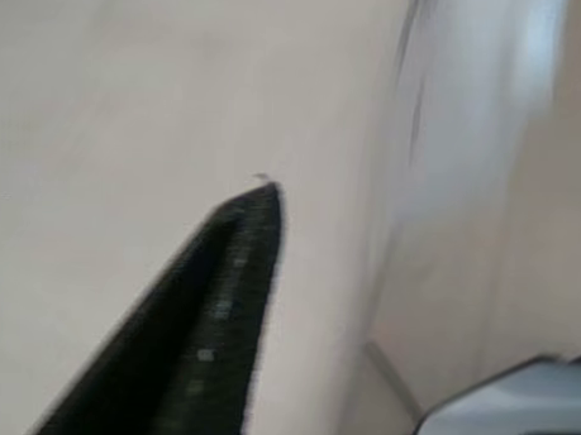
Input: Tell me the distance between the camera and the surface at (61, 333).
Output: approx. 0.271 m
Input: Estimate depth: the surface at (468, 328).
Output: approx. 1.077 m
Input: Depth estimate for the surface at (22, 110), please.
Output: approx. 0.316 m
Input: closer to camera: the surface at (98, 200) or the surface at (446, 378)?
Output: the surface at (98, 200)
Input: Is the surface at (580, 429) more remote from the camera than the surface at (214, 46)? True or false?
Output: true
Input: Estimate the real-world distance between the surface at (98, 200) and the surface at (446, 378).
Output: approx. 0.821 m
